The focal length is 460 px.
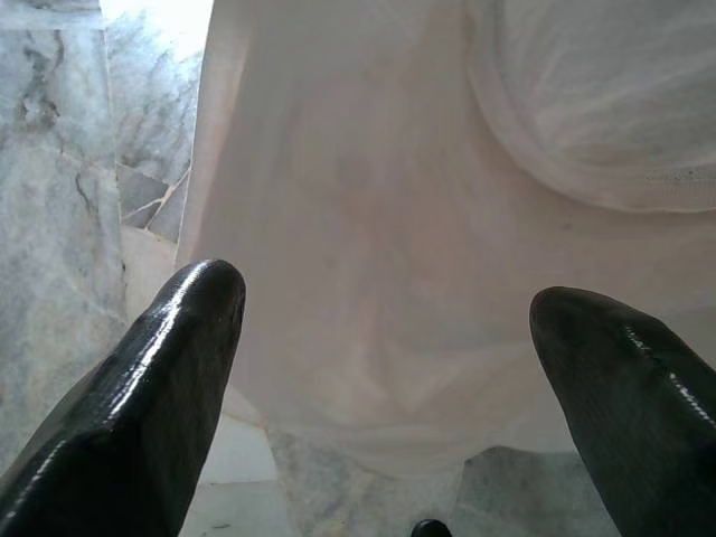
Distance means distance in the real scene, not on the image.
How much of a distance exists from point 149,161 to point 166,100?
0.154m

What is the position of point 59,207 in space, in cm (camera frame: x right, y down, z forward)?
(-51.0, -10.3, 75.6)

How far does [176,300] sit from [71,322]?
2.436ft

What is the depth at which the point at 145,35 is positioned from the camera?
0.955 m

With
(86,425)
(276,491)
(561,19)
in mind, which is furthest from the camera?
(276,491)

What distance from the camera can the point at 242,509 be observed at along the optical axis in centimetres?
63.3

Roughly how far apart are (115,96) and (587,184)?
94.8cm

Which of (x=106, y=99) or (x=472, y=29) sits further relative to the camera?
(x=106, y=99)

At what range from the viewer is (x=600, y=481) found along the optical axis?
0.251 feet

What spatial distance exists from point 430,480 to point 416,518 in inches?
2.27

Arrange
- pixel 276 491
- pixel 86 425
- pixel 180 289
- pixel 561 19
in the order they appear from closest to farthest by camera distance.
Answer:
pixel 86 425, pixel 180 289, pixel 561 19, pixel 276 491

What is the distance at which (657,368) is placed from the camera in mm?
65

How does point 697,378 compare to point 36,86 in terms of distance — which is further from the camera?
point 36,86

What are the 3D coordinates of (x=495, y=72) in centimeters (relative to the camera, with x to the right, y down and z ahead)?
(5.3, -7.8, 18.0)

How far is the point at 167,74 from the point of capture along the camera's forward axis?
924mm

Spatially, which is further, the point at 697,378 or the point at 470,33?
the point at 470,33

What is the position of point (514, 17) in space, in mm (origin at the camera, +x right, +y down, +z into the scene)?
(57, -95, 171)

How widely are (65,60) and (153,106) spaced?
0.640ft

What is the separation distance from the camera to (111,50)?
0.917 metres

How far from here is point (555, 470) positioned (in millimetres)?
756

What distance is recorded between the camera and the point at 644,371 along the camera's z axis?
2.61 inches

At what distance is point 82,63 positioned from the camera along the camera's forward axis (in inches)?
34.94

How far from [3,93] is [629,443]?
1.081m
